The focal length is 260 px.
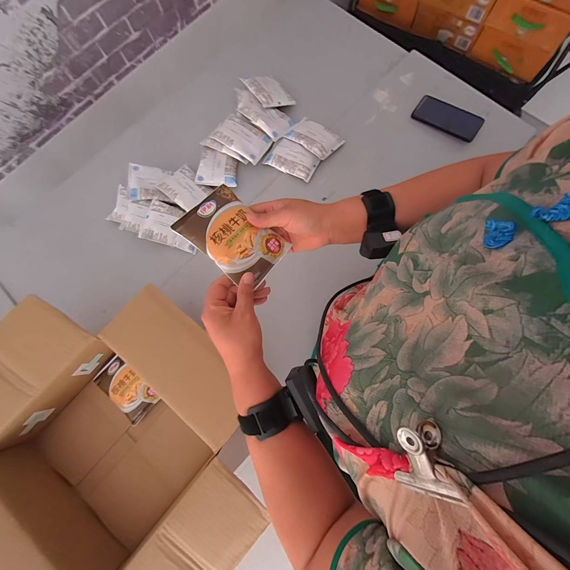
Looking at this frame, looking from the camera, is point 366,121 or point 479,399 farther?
point 366,121

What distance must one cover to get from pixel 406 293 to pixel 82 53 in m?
1.05

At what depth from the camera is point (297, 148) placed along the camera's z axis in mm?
657

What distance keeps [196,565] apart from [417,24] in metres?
1.87

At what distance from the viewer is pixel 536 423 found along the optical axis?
13.0 cm

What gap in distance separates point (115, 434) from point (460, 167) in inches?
30.63

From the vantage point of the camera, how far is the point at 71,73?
73.2 cm

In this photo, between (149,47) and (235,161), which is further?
(149,47)

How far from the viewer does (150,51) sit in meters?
0.85

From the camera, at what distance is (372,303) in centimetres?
25.5

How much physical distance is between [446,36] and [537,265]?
1.50 meters

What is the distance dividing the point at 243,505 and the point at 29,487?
0.38m

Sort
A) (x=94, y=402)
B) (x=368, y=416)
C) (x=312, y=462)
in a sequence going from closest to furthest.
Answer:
(x=368, y=416)
(x=312, y=462)
(x=94, y=402)

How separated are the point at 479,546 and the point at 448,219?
228 mm

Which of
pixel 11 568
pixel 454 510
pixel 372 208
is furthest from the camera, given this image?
pixel 11 568

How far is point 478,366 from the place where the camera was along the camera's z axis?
6.56 inches

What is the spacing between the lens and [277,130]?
0.67m

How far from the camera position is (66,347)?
1.524ft

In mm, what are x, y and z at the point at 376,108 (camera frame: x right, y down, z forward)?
(245, -473, 701)

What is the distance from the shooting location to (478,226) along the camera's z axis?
8.34 inches

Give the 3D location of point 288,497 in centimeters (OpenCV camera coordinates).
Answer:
(0.3, 21.9, 27.0)

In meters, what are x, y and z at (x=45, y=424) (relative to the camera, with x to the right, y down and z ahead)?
(-0.469, 0.274, 0.513)

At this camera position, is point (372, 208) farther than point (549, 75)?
No
